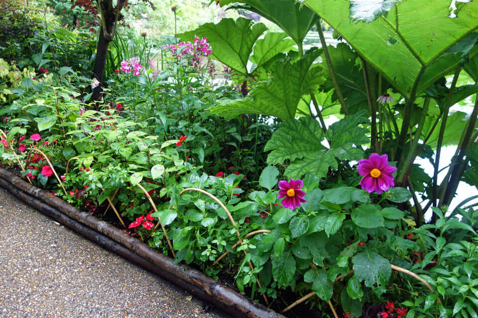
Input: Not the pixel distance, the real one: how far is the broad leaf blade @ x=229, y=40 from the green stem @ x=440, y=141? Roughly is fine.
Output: 1.1 m
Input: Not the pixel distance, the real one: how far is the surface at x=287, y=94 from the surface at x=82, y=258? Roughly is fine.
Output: 1.1 m
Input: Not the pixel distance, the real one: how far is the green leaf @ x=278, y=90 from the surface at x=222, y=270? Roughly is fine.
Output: 0.7 m
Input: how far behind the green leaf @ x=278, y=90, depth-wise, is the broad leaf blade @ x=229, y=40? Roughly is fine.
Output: 0.4 m
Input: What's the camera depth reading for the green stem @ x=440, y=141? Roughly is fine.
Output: 1.8 m
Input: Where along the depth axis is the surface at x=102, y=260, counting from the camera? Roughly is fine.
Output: 1.8 m
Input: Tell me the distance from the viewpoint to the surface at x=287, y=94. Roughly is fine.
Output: 1.7 m
